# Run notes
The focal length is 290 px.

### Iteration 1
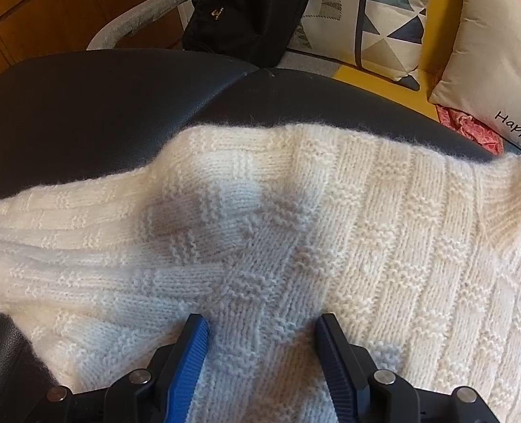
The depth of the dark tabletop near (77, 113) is 22.7 cm.
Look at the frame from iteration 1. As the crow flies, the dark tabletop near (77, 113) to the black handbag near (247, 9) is 38.1 cm.
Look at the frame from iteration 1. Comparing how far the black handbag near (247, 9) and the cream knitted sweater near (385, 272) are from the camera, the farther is the black handbag.

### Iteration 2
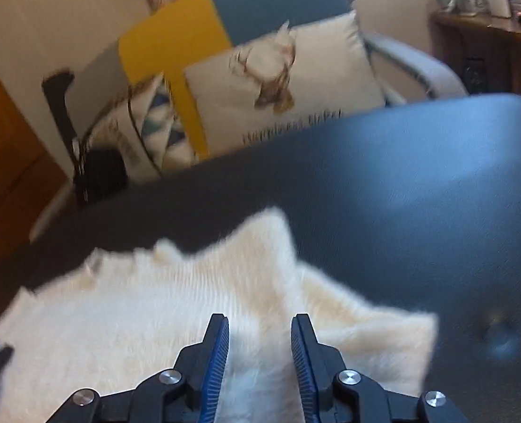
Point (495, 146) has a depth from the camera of 21.2 cm.
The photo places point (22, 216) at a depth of 110.8 cm.
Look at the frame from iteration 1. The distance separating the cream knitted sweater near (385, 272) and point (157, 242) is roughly 9.6 cm.
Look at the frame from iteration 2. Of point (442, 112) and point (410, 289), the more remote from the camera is point (442, 112).
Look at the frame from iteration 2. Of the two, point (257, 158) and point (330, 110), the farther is point (330, 110).
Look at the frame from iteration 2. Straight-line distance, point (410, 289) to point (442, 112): 25.4 cm.
